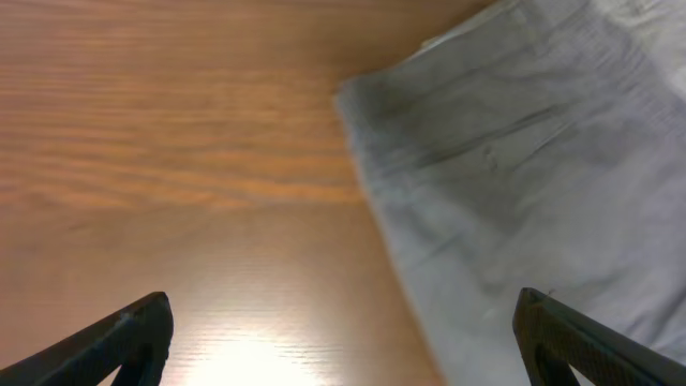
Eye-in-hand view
In camera coordinates, the grey cloth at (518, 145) has a depth of 29.9 cm.
The grey cloth lies to the gripper's right.
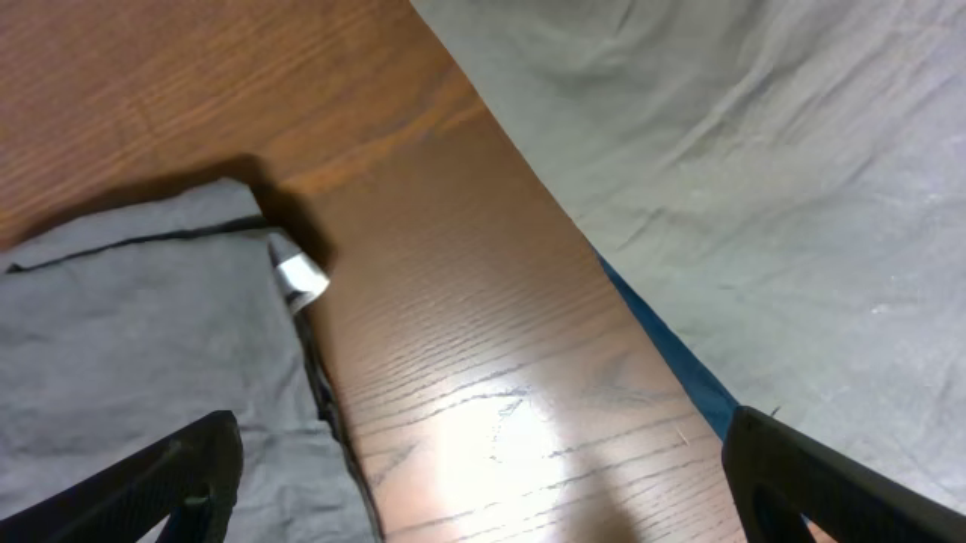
In camera coordinates, the grey cloth at (148, 340) has a depth of 34.9 cm.
The grey cloth at (148, 340) lies to the gripper's left.
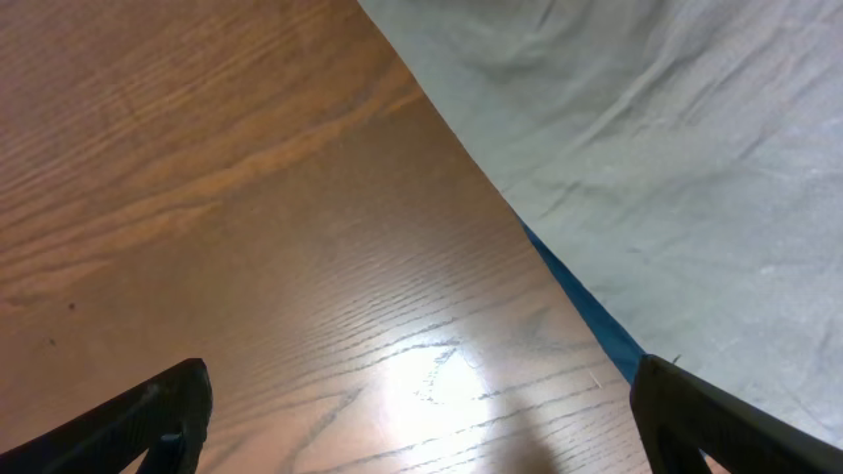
In camera coordinates, the grey cloth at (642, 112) has a depth of 29.1 cm.
The grey cloth lies to the gripper's right.
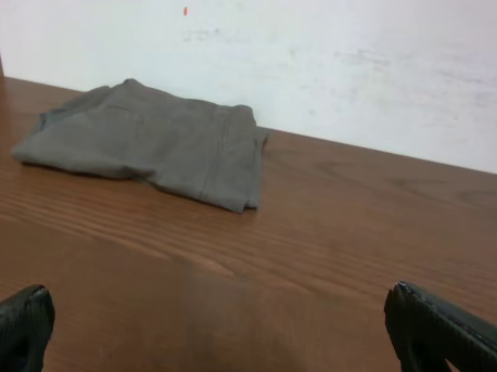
In camera coordinates, the grey cloth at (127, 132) has a depth of 49.4 cm.
The grey cloth lies to the gripper's left.
